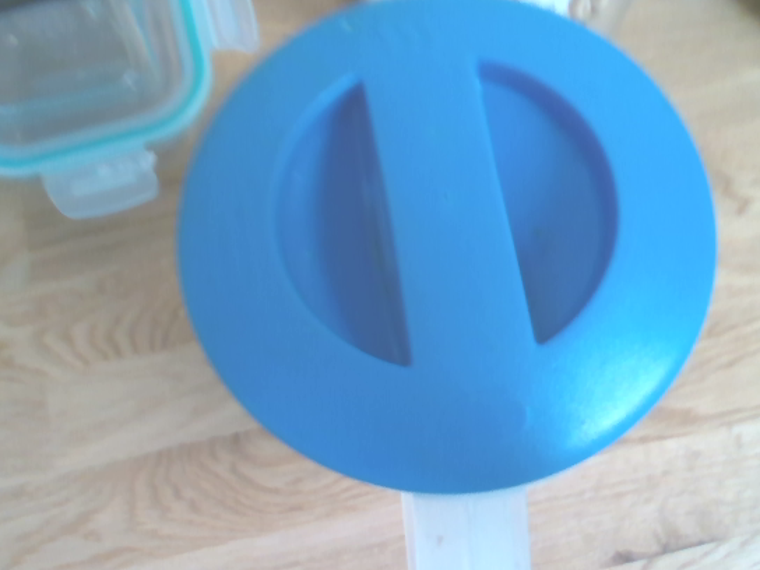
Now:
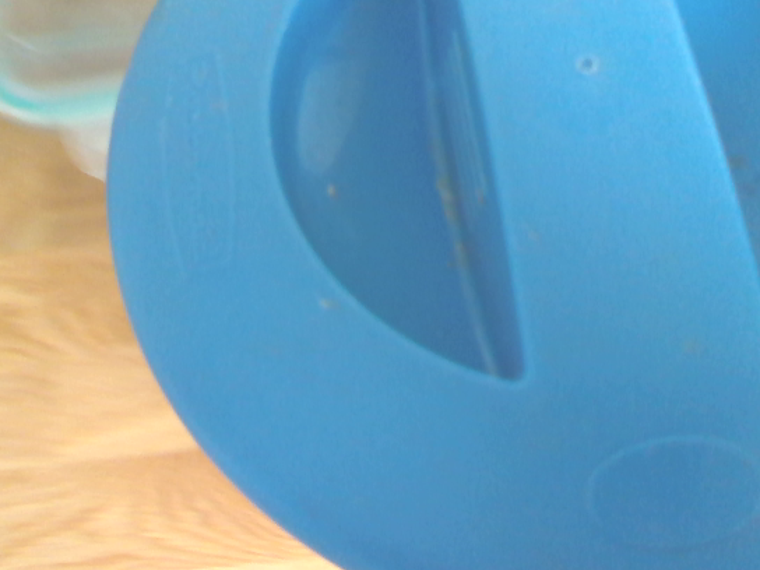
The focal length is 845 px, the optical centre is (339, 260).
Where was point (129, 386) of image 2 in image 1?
[114, 401]
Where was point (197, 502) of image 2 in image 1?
[184, 496]
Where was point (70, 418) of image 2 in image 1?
[64, 434]
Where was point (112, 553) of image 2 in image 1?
[111, 549]
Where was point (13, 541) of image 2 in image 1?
[21, 548]
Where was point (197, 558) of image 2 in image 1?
[188, 545]
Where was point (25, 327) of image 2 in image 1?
[17, 358]
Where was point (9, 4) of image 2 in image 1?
out of view
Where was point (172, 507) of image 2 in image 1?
[162, 503]
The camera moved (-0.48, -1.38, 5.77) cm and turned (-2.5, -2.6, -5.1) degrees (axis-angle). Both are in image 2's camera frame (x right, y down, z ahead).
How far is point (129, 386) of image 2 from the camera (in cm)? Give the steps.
Match in image 1: (114, 401)
Lens distortion: small
With the camera's turn undone = (114, 401) rotated by (2.5, 2.6, 5.1) degrees = (146, 344)
Parallax in y = 344 − 386 = -42 px
Pixels from centre = 344 − 260 = 84 px
Depth = (focal length × move down − pixels from centre × move ahead) ÷ parallax = (845 × (-1.38) − 84 × 5.77) ÷ (-42) = (-1166.1 − 484.68) ÷ (-42) = -1650.78 ÷ (-42) = 39.3 cm
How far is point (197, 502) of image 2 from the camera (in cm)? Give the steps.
Match in image 1: (184, 496)
Lens distortion: small
With the camera's turn undone = (184, 496) rotated by (2.5, 2.6, 5.1) degrees = (206, 442)
Parallax in y = 442 − 502 = -60 px
Pixels from centre = 442 − 260 = 182 px
Depth = (focal length × move down − pixels from centre × move ahead) ÷ parallax = (845 × (-1.38) − 182 × 5.77) ÷ (-60) = (-1166.1 − 1050.14) ÷ (-60) = -2216.24 ÷ (-60) = 36.9 cm
